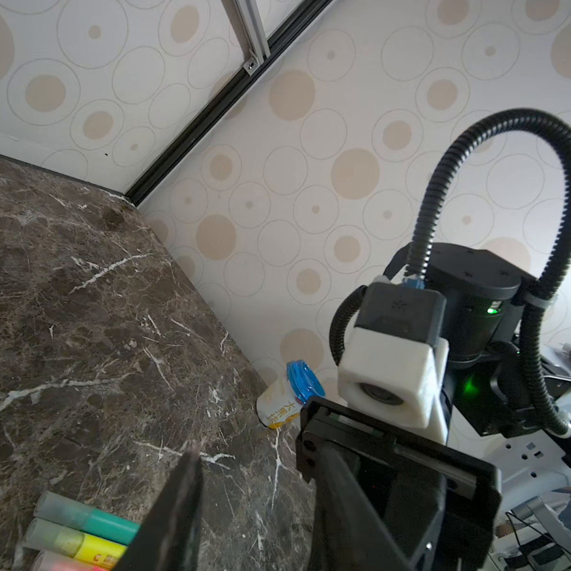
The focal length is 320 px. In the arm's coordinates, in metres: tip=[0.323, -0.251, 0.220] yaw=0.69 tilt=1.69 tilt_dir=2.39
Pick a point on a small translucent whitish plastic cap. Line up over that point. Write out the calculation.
Small translucent whitish plastic cap: pixel (47, 536)
Spot straight below the gripper: below the image
Error right in the image ≈ 0.008 m
Error up in the image ≈ 0.085 m
Image right, in the arm's axes = (cos(yaw), sin(yaw)) = (cos(0.69), sin(0.69)) = (0.771, 0.637)
Image up, in the arm's axes = (-sin(yaw), cos(yaw)) = (-0.637, 0.771)
Move = error right * image right + error up * image up = 0.008 * (0.771, 0.637) + 0.085 * (-0.637, 0.771) = (-0.048, 0.071) m
Goal = tip + move = (0.323, -0.251) + (-0.048, 0.071) = (0.275, -0.180) m
Distance to move = sqrt((-0.048)^2 + 0.071^2) = 0.086 m
Lined up before the move (within 0.02 m)? 0.086 >= 0.02, so no
